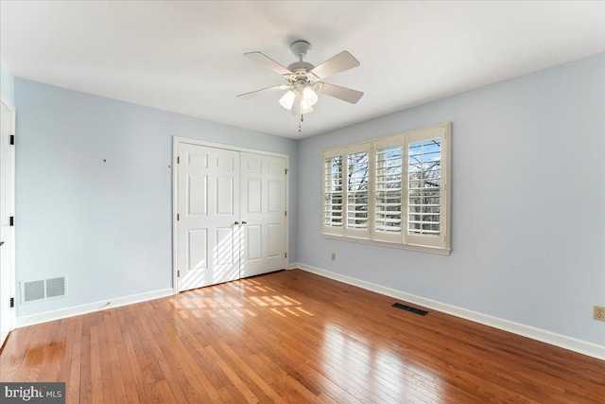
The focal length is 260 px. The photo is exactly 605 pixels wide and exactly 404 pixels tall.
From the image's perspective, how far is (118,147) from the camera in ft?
10.8

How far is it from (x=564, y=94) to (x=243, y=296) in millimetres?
4117

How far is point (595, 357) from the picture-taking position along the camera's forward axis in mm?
2191

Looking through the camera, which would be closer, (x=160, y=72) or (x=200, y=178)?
(x=160, y=72)

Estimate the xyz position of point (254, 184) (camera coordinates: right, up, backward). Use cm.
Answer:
(-84, 30, -464)

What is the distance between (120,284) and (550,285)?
466 cm

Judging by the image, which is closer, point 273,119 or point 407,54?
point 407,54

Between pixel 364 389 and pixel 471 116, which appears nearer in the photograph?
pixel 364 389

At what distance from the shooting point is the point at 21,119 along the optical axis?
2715 millimetres

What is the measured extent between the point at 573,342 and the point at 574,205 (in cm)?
120

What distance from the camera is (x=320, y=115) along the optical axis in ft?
12.4

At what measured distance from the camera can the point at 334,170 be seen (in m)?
4.49

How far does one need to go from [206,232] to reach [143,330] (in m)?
1.65

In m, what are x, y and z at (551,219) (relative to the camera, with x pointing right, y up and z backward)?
(2.32, -0.16, -2.44)

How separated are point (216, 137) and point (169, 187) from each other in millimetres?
1065

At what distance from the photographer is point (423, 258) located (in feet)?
10.9

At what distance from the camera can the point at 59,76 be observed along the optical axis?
2662 millimetres

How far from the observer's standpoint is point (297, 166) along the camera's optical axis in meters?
5.24

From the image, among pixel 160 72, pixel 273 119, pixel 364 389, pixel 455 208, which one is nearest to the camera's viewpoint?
pixel 364 389

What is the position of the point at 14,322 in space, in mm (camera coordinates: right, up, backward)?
(-2876, -1199, -2623)

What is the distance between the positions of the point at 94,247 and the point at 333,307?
116 inches

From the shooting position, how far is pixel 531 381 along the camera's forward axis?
1.91 metres

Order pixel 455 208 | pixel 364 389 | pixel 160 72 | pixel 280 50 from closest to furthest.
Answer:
1. pixel 364 389
2. pixel 280 50
3. pixel 160 72
4. pixel 455 208
